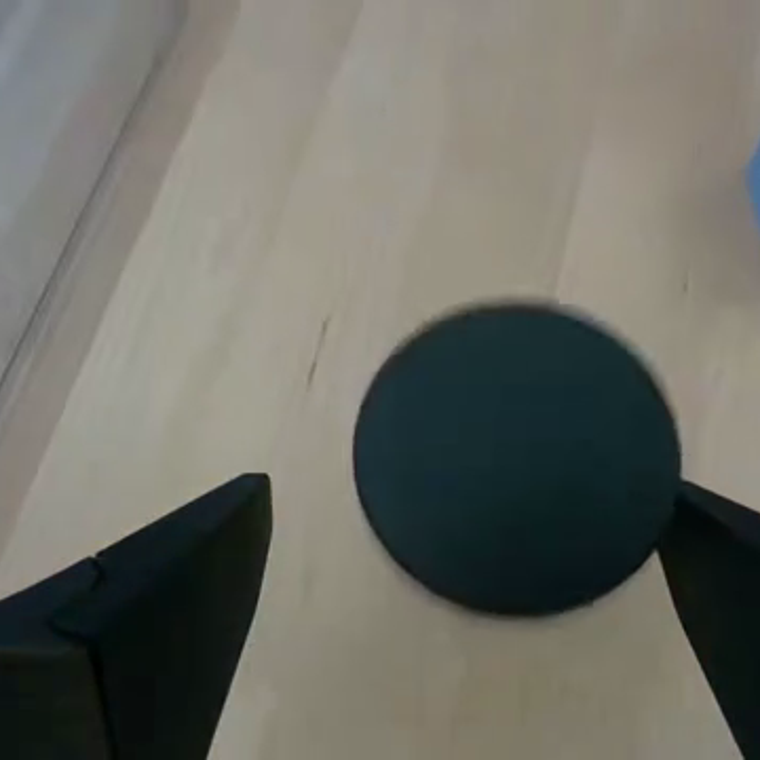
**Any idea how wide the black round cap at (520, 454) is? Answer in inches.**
Somewhere near 1.7 in.

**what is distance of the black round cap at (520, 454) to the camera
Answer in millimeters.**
94 mm or so.

